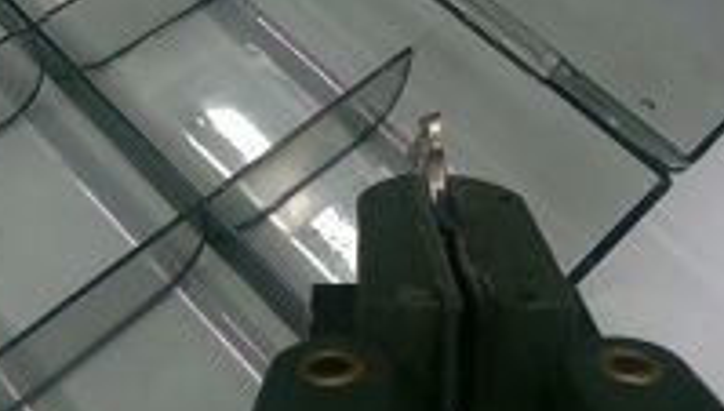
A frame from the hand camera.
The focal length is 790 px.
The spot at pixel 67,263 lies at roughly 17.0 centimeters from the camera.
The depth of the spot at pixel 463,296 is 8.2 centimeters.
The camera sees the spot at pixel 474,285 at a depth of 8.1 centimeters.
Seen from the camera, the spot at pixel 249,180 lies at a depth of 16.0 centimeters.
